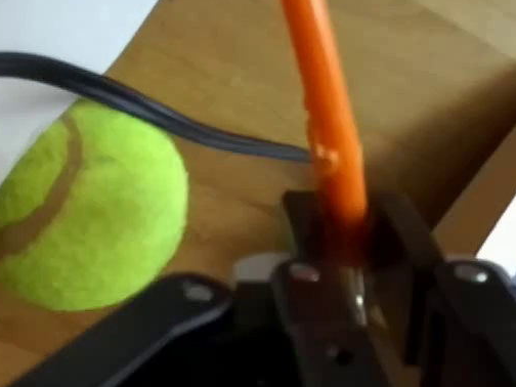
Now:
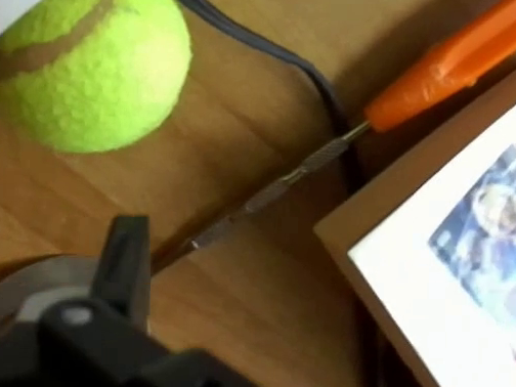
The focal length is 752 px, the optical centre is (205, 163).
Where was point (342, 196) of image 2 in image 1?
hidden
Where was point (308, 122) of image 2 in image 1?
hidden
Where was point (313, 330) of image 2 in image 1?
out of view
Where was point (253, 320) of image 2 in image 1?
out of view
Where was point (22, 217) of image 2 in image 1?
hidden
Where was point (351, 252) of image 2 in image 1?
hidden
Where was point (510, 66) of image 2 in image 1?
out of view
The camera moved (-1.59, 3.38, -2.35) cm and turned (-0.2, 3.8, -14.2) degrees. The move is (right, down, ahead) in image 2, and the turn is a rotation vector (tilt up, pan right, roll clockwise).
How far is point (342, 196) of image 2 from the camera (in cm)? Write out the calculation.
Match in image 1: hidden, so can't triangulate
Depth ≈ 29.5 cm
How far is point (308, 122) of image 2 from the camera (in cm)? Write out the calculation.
Match in image 1: hidden, so can't triangulate
Depth ≈ 28.3 cm
